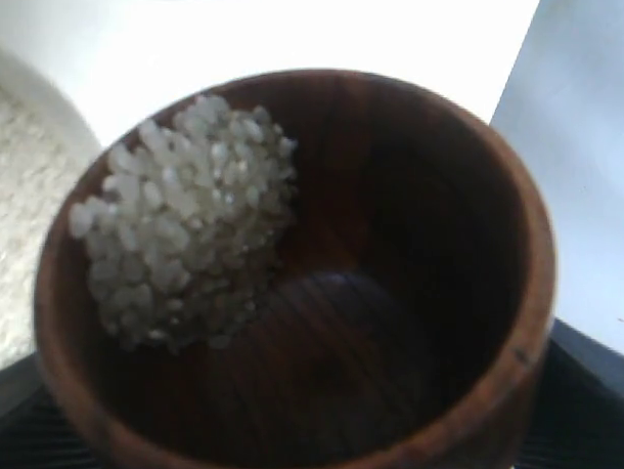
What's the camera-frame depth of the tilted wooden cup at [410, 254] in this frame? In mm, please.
122 mm
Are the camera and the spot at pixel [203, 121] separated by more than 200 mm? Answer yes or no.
no
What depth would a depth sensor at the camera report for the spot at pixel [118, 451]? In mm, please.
62 mm
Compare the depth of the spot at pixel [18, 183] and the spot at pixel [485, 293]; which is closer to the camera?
the spot at pixel [485, 293]
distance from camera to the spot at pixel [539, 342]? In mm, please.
68 mm
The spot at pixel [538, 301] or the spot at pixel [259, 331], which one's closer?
the spot at pixel [538, 301]
